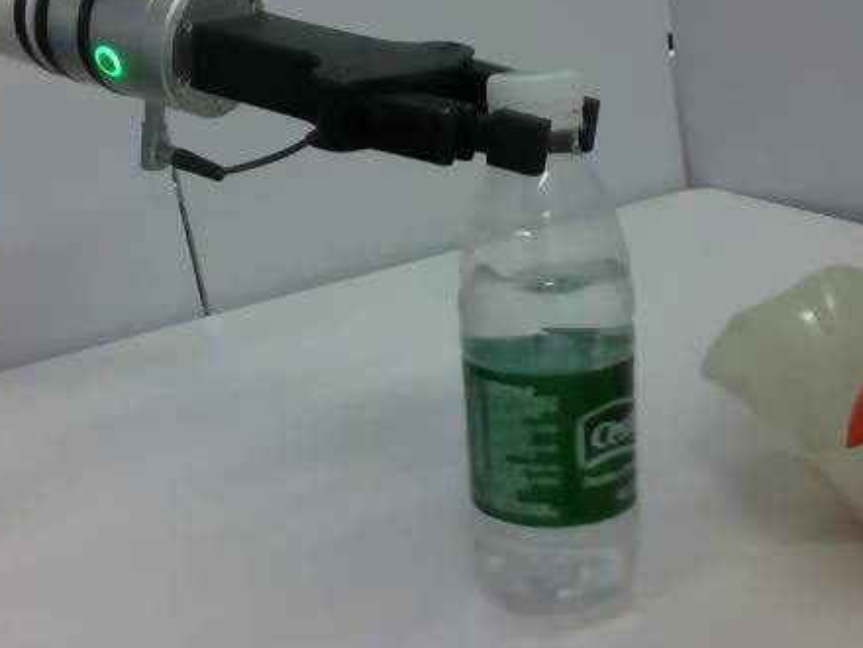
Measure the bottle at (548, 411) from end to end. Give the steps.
True size: about 18.4 cm
Edges: (541, 75), (553, 613)
Apparent size = sqrt((553 - 541)^2 + (613 - 75)^2) = 538 px
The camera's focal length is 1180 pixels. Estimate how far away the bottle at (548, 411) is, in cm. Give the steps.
Depth = focal length * true size / apparent size = 1180 * 18.4 / 538 = 40.4 cm
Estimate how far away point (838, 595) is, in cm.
39.8
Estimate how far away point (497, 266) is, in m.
0.397
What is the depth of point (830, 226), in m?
0.808
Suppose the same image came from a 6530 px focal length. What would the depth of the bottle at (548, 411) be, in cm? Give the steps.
Depth = focal length * true size / apparent size = 6530 * 18.4 / 538 = 223.3 cm
